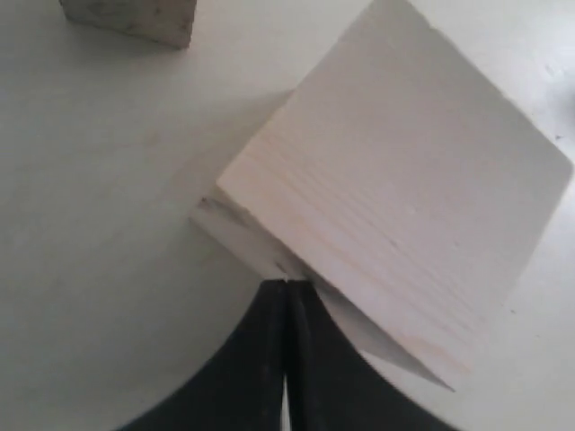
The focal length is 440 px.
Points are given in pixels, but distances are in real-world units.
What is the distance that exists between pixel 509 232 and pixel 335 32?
13.2cm

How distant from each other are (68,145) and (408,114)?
4.97 inches

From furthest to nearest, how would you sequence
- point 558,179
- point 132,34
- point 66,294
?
1. point 132,34
2. point 66,294
3. point 558,179

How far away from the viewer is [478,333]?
0.116 meters

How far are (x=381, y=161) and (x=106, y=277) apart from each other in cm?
11.2

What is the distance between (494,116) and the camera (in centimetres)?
12.9

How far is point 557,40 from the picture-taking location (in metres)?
0.255

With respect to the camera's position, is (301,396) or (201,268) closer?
(301,396)

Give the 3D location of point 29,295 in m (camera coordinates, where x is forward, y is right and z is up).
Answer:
(0.158, -0.091, -0.036)

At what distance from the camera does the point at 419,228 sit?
0.116 m

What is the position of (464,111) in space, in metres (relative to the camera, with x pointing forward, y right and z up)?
(0.126, 0.051, 0.024)

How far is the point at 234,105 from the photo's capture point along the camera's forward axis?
0.631 feet

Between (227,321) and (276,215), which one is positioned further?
(227,321)

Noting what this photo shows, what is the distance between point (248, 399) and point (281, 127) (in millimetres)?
65

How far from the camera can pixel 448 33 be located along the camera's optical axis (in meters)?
0.233

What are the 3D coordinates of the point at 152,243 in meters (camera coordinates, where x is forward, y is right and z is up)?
(0.173, -0.052, -0.019)

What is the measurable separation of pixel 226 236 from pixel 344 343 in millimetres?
81

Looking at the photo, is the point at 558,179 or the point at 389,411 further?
the point at 558,179

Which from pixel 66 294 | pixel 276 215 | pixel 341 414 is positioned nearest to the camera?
pixel 341 414

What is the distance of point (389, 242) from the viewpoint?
0.370ft

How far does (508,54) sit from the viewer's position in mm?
242

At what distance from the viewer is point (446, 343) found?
0.369 ft
